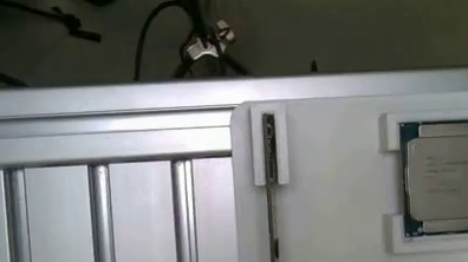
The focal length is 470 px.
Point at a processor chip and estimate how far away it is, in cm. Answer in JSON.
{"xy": [449, 156], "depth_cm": 20.8}
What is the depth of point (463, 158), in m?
0.21
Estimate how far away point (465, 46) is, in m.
1.11
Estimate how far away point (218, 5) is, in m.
1.08
